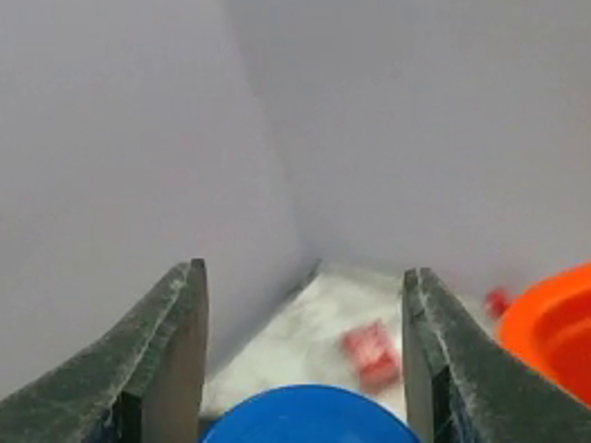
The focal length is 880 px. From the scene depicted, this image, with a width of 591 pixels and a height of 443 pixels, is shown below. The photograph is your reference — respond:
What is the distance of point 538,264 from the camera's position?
0.930 m

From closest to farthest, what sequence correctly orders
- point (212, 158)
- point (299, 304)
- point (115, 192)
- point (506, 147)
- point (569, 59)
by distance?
point (569, 59) → point (506, 147) → point (115, 192) → point (212, 158) → point (299, 304)

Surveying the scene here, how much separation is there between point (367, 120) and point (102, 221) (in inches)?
12.06

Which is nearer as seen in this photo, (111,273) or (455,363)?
(455,363)

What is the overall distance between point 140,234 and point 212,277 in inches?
5.02

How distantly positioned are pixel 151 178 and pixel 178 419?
0.880 metres

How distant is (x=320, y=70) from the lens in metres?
0.981

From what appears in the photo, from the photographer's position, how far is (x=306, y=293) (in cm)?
114.0

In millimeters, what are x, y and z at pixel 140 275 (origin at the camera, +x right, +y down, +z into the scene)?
(-171, 58, 991)

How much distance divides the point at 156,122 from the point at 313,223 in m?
0.282

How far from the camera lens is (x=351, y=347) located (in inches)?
37.45

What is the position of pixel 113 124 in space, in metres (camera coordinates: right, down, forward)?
(-0.189, -0.102, 0.927)

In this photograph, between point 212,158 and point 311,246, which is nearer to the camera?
point 212,158

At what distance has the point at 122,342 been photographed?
0.373 feet

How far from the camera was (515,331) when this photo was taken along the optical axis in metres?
0.426

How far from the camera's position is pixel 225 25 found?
1.013 metres

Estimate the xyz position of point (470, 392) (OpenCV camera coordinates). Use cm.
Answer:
(1.8, 1.8, 9.2)

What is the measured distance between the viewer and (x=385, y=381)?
0.932 m

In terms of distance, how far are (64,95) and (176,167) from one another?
0.547ft

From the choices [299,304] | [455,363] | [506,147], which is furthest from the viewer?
[299,304]

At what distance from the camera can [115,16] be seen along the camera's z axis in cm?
90.4

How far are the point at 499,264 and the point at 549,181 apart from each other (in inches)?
5.77

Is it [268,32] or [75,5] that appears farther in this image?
[268,32]
